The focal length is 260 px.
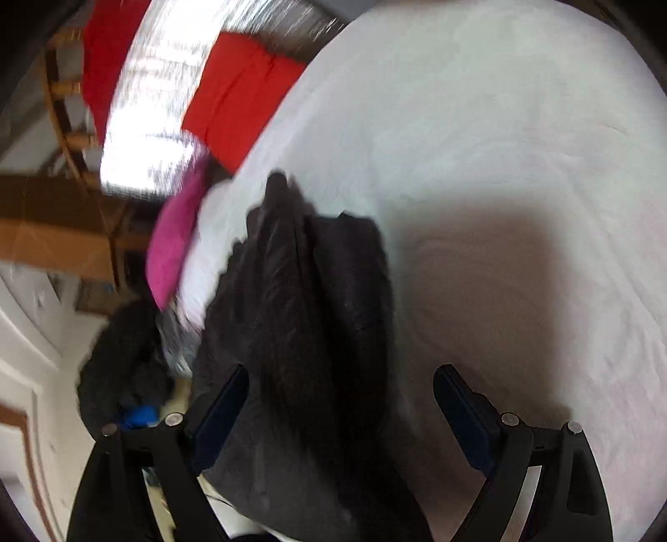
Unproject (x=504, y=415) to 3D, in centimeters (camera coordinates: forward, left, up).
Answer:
(6.8, -5.8, -4.3)

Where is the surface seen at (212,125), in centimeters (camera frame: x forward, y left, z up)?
(60.4, 39.2, 52.8)

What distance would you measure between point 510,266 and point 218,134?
2.734ft

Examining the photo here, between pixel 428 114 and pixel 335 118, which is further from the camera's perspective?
pixel 335 118

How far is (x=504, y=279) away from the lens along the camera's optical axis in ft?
0.33

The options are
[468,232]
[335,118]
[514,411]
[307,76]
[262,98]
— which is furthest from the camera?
[262,98]

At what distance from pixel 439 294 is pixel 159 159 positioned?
1128 mm

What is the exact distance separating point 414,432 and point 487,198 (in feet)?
0.43

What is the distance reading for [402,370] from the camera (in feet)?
0.45

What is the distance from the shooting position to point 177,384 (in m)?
0.82

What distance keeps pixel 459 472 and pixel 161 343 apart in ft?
3.46

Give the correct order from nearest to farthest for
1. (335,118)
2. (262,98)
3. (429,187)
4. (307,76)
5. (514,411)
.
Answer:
(514,411) < (429,187) < (335,118) < (307,76) < (262,98)

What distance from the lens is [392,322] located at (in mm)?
148

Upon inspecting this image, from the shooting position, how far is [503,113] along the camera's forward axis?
0.317 ft

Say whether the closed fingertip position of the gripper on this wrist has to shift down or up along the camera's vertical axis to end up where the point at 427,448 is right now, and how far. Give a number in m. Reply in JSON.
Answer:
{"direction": "down", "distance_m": 0.046}

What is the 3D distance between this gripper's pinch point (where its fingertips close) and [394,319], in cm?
4.3

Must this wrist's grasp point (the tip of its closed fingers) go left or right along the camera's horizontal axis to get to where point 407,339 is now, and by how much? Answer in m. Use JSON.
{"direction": "right", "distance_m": 0.038}

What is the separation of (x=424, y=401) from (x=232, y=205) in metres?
0.61

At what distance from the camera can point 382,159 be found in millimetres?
175

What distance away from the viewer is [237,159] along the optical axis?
2.066ft

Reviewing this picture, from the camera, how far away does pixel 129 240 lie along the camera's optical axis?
2.685 ft

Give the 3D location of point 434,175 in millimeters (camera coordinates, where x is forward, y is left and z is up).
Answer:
(137, -60, 73)

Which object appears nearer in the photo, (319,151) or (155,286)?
(319,151)

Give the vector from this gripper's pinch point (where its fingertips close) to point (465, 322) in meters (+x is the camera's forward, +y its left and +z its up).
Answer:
(-0.017, -0.060, 0.023)

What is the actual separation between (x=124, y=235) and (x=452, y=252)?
1208mm

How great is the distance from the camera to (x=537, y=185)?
86mm
